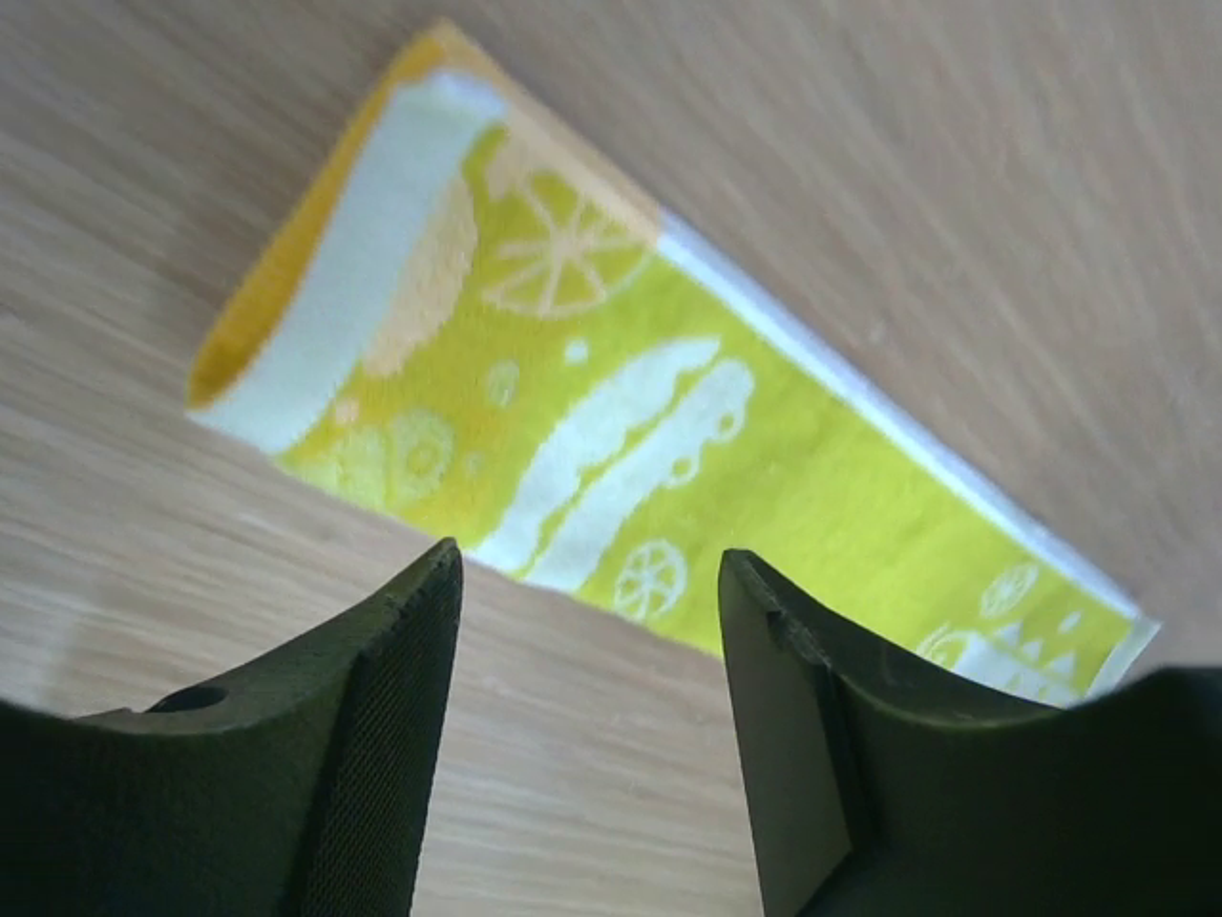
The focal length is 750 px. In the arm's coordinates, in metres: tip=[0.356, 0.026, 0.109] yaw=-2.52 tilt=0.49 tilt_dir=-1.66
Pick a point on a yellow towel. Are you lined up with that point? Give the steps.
Yellow towel: at (482, 342)
Where the gripper would land: (499, 387)
Error right in the image ~ -0.005 m
Error up in the image ~ 0.014 m
Image right, in the arm's axes = (cos(yaw), sin(yaw)) = (cos(-2.52), sin(-2.52)) = (-0.813, -0.582)
Image up, in the arm's axes = (-sin(yaw), cos(yaw)) = (0.582, -0.813)
Move = error right * image right + error up * image up = -0.005 * (-0.813, -0.582) + 0.014 * (0.582, -0.813) = (0.012, -0.008) m
Goal = tip + move = (0.356, 0.026) + (0.012, -0.008) = (0.368, 0.018) m
Distance to move = sqrt(0.012**2 + (-0.008)**2) = 0.014 m
Lined up (within 0.02 m)? 0.014 < 0.02, so yes
